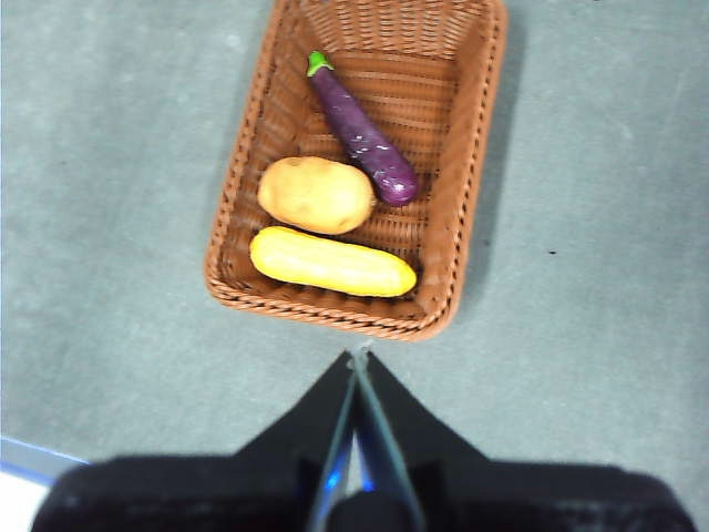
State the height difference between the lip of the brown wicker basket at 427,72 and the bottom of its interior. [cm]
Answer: 5.6
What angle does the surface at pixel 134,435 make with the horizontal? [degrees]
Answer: 0
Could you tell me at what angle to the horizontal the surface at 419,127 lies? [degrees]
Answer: 1
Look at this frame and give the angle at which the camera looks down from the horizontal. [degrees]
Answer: 75
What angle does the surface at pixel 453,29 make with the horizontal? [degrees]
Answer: 74
